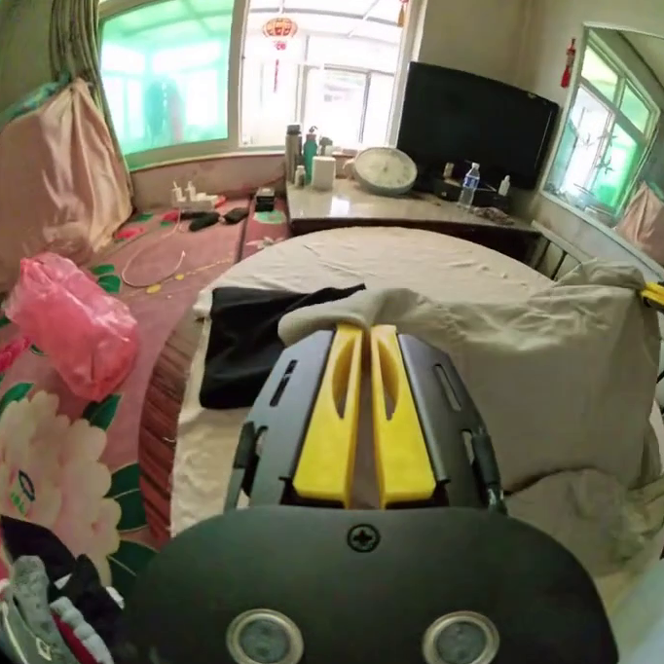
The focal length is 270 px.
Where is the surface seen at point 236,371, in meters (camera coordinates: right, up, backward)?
(-0.177, -0.072, -0.490)

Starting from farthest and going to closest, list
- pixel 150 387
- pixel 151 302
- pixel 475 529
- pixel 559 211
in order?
pixel 559 211
pixel 151 302
pixel 150 387
pixel 475 529

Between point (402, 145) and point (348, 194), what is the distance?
53.4cm

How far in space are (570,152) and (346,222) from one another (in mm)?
1565

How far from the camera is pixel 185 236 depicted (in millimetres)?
1209

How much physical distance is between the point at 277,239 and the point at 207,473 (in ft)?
3.382

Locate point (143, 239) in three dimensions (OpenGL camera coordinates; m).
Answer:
(-0.998, 0.469, -1.213)

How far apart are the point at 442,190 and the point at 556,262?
827 millimetres

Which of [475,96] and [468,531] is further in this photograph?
[475,96]

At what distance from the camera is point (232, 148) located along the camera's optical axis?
152.2 cm

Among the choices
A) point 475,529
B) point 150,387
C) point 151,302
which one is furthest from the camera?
point 151,302

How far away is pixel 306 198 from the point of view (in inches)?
50.40

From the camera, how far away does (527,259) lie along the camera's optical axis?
141.9 centimetres

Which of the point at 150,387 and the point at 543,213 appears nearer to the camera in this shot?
the point at 150,387

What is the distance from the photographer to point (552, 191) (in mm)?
1262

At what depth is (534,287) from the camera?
2.861 ft

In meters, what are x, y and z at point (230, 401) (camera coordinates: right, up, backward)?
(-0.188, -0.126, -0.481)

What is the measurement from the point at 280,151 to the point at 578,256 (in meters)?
1.886

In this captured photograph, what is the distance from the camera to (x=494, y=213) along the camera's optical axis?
51.50 inches

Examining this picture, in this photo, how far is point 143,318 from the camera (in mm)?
788

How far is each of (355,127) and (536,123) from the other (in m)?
1.206

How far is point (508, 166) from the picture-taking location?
4.320 ft
